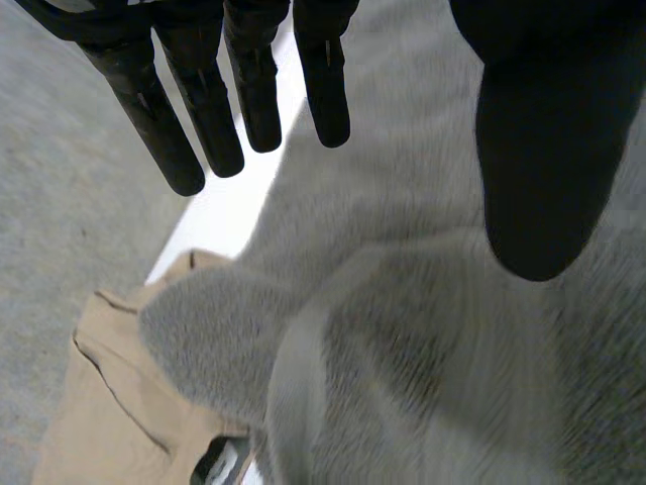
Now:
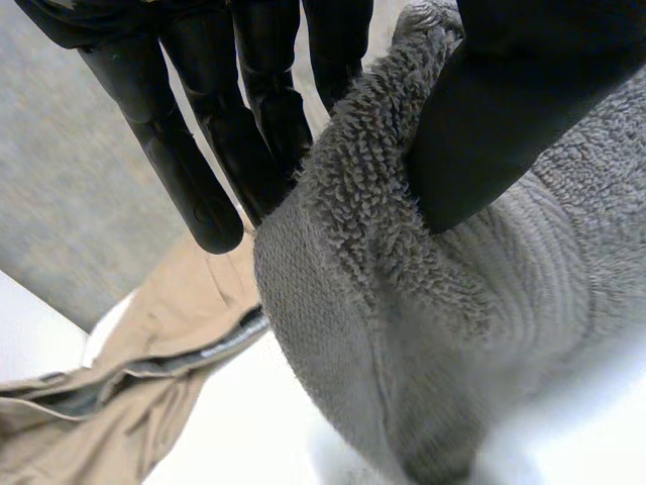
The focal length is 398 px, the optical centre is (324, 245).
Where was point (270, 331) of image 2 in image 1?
[246, 476]
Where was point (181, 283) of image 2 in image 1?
[87, 445]
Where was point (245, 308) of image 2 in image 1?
[193, 458]
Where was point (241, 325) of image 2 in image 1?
[200, 481]
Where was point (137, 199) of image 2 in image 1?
[11, 323]
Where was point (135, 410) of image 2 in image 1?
out of view
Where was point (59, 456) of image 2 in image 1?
out of view
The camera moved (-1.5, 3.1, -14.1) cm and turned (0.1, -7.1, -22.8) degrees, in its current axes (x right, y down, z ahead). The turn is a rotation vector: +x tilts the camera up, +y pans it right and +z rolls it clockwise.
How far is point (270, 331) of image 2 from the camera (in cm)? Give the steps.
Same point in image 1: (246, 476)
Lens distortion: small
Corrected for the turn = (246, 476) rotated by (-0.1, 7.1, 22.8) degrees = (214, 433)
Parallax in y = 433 - 331 = 102 px
Pixels from centre = 433 - 245 = 188 px
Depth = (focal length * move down - pixels from centre * move ahead) / parallax = (398 * 3.1 - 188 * (-14.1)) / 102 = (1233.8 - (-2650.8)) / 102 = 3884.6 / 102 = 38.1 cm
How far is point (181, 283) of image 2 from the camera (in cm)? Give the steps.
Same point in image 1: (87, 445)
Lens distortion: small
Corrected for the turn = (87, 445) rotated by (-0.1, 7.1, 22.8) degrees = (95, 341)
Parallax in x = 95 - 181 = -86 px
Pixels from centre = 95 - 324 = -229 px
Depth = (focal length * move right - pixels from centre * move ahead) / parallax = (398 * (-1.5) - (-229) * (-14.1)) / (-86) = (-597 - 3228.9) / (-86) = -3825.9 / (-86) = 44.5 cm
